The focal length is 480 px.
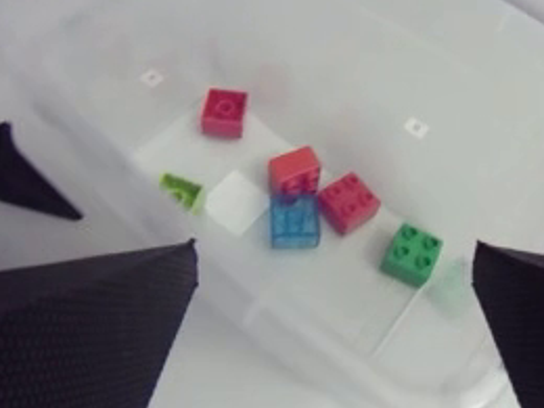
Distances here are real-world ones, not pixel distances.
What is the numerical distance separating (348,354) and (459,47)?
177 millimetres

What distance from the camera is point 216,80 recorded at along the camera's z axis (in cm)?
38.4

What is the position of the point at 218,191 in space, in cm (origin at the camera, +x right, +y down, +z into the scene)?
(-3.9, -0.9, 34.7)

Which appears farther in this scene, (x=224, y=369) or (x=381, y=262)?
(x=381, y=262)

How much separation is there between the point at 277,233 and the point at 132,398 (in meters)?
0.245

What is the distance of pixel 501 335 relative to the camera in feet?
0.296

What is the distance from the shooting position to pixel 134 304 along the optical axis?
7.9 cm

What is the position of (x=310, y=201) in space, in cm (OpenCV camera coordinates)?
(2.6, -0.1, 32.6)

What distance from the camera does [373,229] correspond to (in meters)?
0.336

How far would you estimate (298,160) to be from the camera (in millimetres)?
322

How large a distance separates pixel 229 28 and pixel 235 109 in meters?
0.064

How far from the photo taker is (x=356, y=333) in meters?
0.298

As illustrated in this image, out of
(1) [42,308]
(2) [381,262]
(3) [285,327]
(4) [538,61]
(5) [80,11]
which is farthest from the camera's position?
(2) [381,262]

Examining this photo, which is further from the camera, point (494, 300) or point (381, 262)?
point (381, 262)

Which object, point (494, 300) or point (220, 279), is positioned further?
point (220, 279)

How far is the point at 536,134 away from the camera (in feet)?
0.708

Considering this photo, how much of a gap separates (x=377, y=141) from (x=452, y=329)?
139 millimetres

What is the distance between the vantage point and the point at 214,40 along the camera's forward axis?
35.1 cm

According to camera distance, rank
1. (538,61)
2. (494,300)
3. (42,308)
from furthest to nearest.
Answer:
(538,61), (494,300), (42,308)

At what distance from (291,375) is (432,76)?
0.197m

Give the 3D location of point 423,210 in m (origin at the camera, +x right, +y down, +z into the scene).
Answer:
(0.105, 0.006, 0.319)

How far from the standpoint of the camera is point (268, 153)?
365 millimetres

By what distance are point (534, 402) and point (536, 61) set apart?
0.180 m
